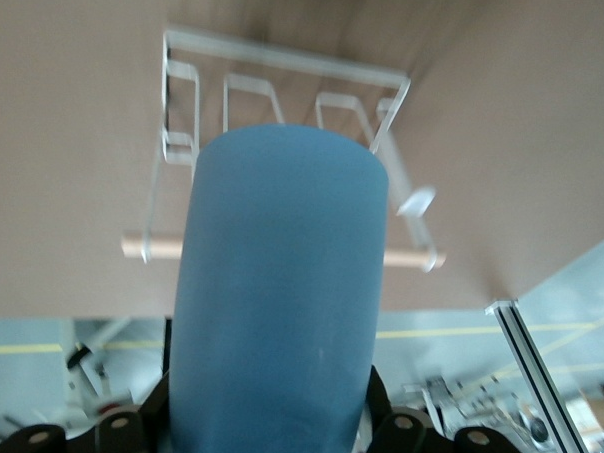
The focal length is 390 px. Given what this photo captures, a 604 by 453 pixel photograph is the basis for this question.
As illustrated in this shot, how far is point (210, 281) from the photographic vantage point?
0.349ft

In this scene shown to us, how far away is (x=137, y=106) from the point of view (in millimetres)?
362

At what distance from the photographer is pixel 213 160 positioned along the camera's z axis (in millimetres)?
114

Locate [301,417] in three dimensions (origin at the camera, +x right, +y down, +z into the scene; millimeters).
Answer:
(0, 51, 102)

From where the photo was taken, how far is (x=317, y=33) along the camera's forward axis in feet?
1.088

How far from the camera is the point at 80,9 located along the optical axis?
0.289m

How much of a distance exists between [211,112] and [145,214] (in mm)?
180

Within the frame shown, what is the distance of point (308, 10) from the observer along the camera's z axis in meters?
0.315

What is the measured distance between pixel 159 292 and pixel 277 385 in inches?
23.43

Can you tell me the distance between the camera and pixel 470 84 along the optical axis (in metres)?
0.399

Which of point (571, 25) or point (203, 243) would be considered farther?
point (571, 25)

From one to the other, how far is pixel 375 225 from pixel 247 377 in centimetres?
5.7

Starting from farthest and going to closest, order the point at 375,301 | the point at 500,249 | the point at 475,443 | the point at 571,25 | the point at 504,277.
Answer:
the point at 504,277, the point at 500,249, the point at 571,25, the point at 375,301, the point at 475,443

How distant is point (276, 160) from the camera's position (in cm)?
10.6

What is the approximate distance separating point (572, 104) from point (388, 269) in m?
0.367

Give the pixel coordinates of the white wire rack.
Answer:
[286,57]

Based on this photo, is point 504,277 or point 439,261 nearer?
point 439,261

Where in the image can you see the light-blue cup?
(280, 288)

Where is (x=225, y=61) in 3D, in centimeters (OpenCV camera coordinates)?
(-6.7, -14.5, 34.0)
